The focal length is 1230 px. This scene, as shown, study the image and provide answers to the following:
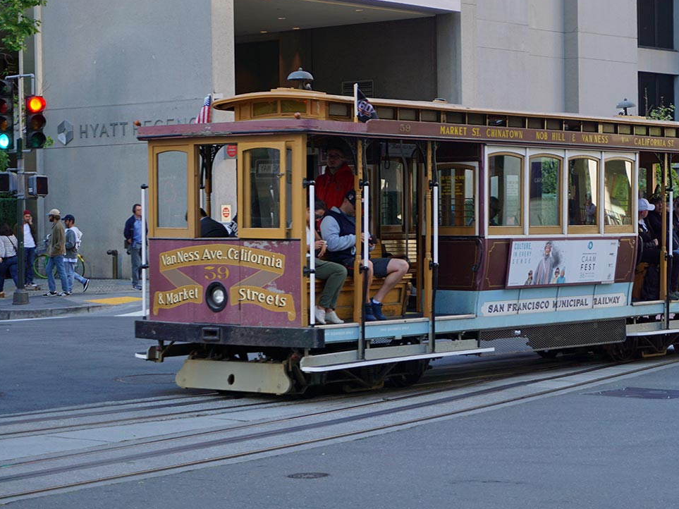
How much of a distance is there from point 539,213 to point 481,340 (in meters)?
1.62

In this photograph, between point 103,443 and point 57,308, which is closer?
point 103,443

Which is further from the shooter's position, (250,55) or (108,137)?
(250,55)

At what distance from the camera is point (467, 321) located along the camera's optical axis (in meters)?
13.4

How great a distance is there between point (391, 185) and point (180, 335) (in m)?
2.92

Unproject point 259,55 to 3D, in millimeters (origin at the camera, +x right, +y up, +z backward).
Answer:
(-2549, 6320, -39019)

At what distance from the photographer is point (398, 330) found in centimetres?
1255

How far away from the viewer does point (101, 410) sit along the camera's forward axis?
11613 mm

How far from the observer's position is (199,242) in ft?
40.7

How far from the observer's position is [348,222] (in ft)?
40.6

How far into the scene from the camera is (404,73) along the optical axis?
116 feet

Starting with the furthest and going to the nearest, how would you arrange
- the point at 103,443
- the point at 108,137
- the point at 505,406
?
the point at 108,137, the point at 505,406, the point at 103,443

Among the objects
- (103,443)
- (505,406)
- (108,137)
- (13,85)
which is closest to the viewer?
(103,443)

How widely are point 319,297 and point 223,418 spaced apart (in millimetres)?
1698

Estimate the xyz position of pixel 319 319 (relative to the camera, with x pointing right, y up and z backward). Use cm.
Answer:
(-20, -63, -1188)

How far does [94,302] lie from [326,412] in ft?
45.5

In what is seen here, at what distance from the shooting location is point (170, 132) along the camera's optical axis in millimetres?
12687

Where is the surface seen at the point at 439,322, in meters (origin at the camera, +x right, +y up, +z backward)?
(1.06, -0.72, -13.00)

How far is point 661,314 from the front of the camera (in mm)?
15927

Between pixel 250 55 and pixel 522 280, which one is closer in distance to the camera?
pixel 522 280

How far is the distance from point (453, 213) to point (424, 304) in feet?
4.01

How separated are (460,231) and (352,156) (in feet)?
6.10

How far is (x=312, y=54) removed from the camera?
37355 mm
